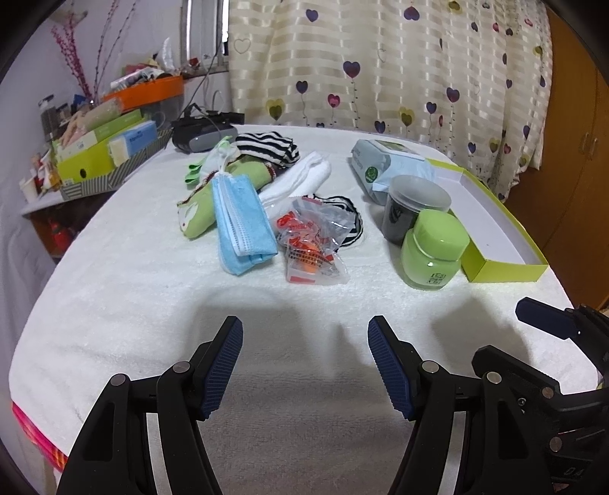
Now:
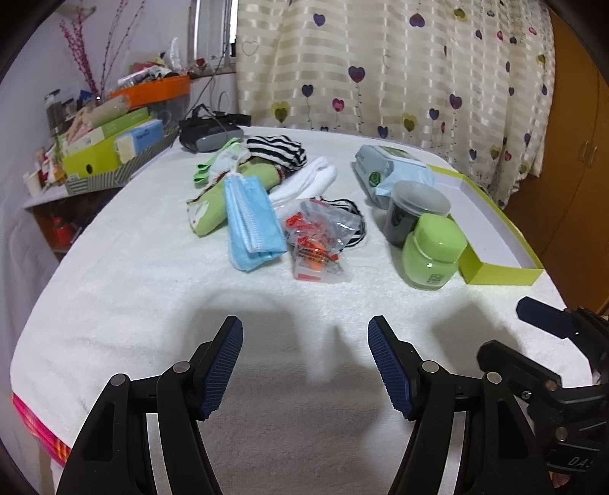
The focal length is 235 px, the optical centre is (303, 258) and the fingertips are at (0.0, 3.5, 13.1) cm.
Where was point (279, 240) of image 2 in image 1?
[269, 241]
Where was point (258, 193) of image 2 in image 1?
[247, 193]
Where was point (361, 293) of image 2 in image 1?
[358, 295]
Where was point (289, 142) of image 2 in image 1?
[279, 138]
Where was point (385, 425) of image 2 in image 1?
[382, 435]
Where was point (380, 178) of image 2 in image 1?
[376, 173]
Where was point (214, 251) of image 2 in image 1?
[205, 254]
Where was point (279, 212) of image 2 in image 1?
[269, 212]
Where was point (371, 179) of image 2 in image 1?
[367, 175]
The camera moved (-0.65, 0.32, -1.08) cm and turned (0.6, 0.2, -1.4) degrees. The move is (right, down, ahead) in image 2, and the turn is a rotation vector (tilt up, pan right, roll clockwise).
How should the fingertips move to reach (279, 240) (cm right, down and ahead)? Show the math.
In image 1: (269, 241)
Lens distortion: small
With the camera's turn undone = (269, 241) rotated by (-0.6, -0.2, 1.4) degrees = (269, 243)
Parallax in x = 269 − 279 = -10 px
Pixels from centre = 269 − 303 = -34 px
Depth = (focal length × move right − pixels from centre × move ahead) / parallax = (235 × (-0.65) − (-34) × (-1.08)) / (-10) = (-152.75 − 36.72) / (-10) = -189.47 / (-10) = 18.9 cm
Right of the camera = (x − centre x) × depth / focal length = (279 − 303) × 18.9 / 235 = -1.9 cm
Down from the camera = (y − centre y) × depth / focal length = (240 − 258) × 18.9 / 235 = -1.4 cm
Offset = (right, down, depth) − fingertips = (-1.9, -1.4, 18.9) − (0.0, 3.5, 13.1) = (-1.9, -4.9, 5.8) cm
If I closed now, would that point be between the fingertips? no
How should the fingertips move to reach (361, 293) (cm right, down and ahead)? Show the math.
In image 1: (358, 295)
Lens distortion: small
With the camera's turn undone = (358, 295) rotated by (-0.6, -0.2, 1.4) degrees = (356, 299)
Parallax in y = 299 − 293 = 6 px, too small to triangulate
Depth ≈ 20.1 cm
Right of the camera = (x − centre x) × depth / focal length = (361 − 303) × 20.1 / 235 = 5.0 cm
Down from the camera = (y − centre y) × depth / focal length = (293 − 258) × 20.1 / 235 = 3.0 cm
Offset = (right, down, depth) − fingertips = (5.0, 3.0, 20.1) − (0.0, 3.5, 13.1) = (5.0, -0.5, 7.0) cm
If I closed now, would that point be between the fingertips? no
